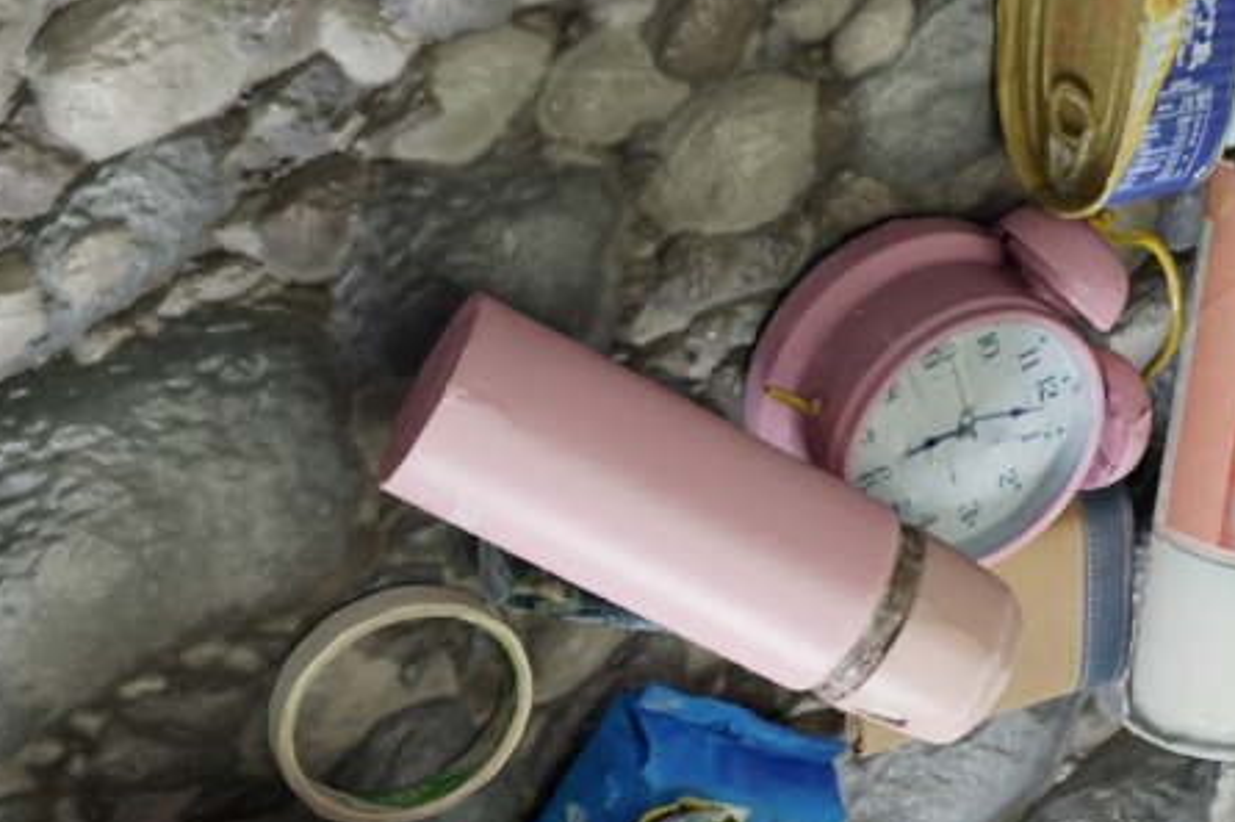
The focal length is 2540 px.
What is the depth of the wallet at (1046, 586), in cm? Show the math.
Edges: (851, 750), (1135, 530)
Real size across the view ≈ 13.2 cm
Apparent size = sqrt((1135 - 851)^2 + (750 - 530)^2) = 359 px
Depth = focal length * real size / apparent size = 2540 * 13.2 / 359 = 93.4 cm
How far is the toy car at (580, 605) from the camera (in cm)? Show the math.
Edges: (477, 542), (667, 633)
Real size across the view ≈ 6.8 cm
Apparent size = sqrt((667 - 477)^2 + (633 - 542)^2) = 211 px
Depth = focal length * real size / apparent size = 2540 * 6.8 / 211 = 81.9 cm
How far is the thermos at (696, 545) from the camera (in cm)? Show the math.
Edges: (412, 383), (1004, 679)
Real size across the view ≈ 20.5 cm
Apparent size = sqrt((1004 - 412)^2 + (679 - 383)^2) = 662 px
Depth = focal length * real size / apparent size = 2540 * 20.5 / 662 = 78.7 cm
